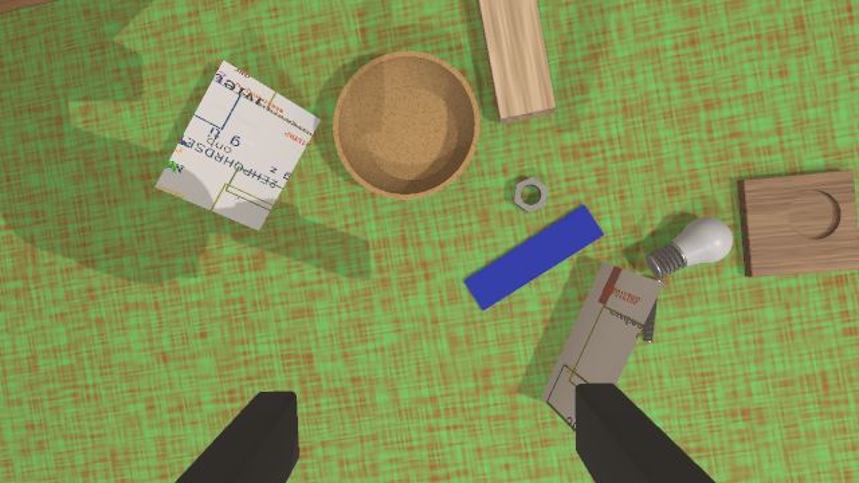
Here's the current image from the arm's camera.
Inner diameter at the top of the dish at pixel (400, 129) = 8.2 cm
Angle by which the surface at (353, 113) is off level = 66 deg
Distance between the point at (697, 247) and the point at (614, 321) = 6.5 cm
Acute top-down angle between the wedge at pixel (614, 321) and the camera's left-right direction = 66 deg
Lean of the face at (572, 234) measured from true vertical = 90 deg
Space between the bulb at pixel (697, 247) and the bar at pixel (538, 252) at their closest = 2.7 cm
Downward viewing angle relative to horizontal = 84 deg
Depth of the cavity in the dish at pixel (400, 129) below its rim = 2.7 cm
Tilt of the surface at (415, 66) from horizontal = 70 deg
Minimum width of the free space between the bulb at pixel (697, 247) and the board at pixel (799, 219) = 1.3 cm
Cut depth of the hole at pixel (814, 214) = 0.4 cm
